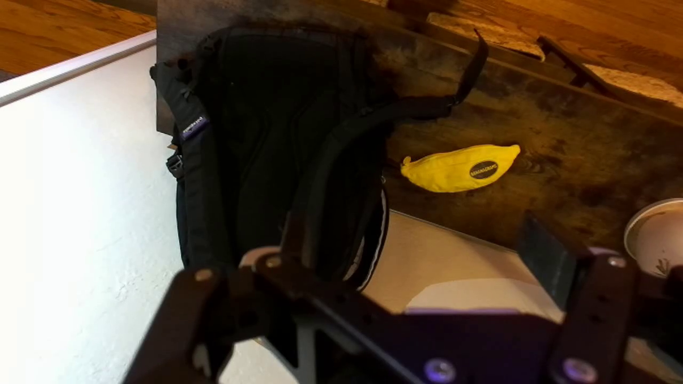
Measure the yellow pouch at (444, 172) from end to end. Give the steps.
True span ~ 19.0 cm
Edge pixels: (408, 178), (512, 161)
Apparent span = sqrt((512 - 408)**2 + (178 - 161)**2) = 105 px
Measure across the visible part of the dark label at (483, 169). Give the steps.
True span ~ 4.9 cm
Edge pixels: (471, 176), (496, 163)
Apparent span = sqrt((496 - 471)**2 + (176 - 163)**2) = 28 px
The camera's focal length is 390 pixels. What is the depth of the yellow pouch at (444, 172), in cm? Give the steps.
Distance from the camera = focal length * true span / apparent span = 390 * 19.0 / 105 = 70.6 cm
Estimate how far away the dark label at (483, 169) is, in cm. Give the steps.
Distance from the camera = focal length * true span / apparent span = 390 * 4.9 / 28 = 68.3 cm
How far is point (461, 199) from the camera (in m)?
0.817
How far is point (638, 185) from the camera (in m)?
0.726
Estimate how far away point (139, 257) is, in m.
0.616
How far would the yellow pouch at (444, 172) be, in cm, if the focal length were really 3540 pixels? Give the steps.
Distance from the camera = focal length * true span / apparent span = 3540 * 19.0 / 105 = 640.6 cm
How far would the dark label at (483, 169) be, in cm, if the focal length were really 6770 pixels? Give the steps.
Distance from the camera = focal length * true span / apparent span = 6770 * 4.9 / 28 = 1184.8 cm
